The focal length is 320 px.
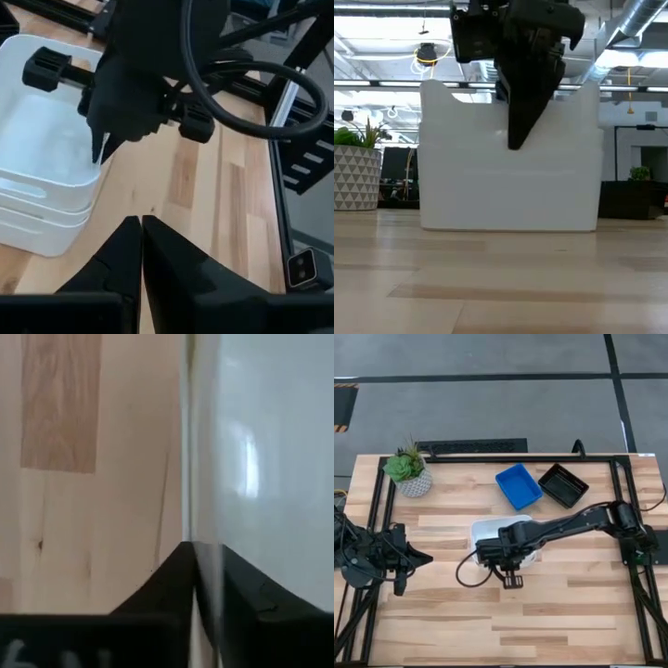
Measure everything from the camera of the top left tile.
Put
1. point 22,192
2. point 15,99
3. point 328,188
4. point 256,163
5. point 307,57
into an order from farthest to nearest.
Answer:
point 328,188 → point 307,57 → point 256,163 → point 15,99 → point 22,192

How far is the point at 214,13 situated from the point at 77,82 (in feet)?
0.491

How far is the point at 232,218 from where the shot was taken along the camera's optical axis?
1.667 ft

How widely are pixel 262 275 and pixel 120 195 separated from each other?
0.219m

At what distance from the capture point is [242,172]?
1.961 ft

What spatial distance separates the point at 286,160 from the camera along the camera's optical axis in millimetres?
881

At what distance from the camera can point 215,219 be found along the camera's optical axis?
493 millimetres

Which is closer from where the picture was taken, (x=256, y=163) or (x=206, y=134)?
(x=206, y=134)

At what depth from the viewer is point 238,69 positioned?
11.53 inches

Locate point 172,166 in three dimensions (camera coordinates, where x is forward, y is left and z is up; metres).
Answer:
(0.531, -0.006, 0.000)

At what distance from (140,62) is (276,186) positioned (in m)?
0.468

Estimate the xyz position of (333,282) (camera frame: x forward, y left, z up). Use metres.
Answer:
(0.431, -0.200, -0.142)

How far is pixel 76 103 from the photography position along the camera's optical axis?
0.464 meters

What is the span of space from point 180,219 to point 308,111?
0.529 m

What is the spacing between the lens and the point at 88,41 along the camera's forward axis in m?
0.680

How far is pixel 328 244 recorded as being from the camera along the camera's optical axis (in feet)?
6.282

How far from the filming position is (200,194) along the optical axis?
0.514 m

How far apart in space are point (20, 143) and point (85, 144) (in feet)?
0.294

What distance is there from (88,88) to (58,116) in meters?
0.202

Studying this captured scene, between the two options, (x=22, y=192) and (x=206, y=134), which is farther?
(x=206, y=134)

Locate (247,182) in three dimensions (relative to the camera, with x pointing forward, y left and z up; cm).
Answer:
(58.3, -13.3, -2.7)

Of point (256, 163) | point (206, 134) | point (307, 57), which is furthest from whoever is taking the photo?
point (307, 57)

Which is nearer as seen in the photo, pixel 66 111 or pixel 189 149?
pixel 66 111
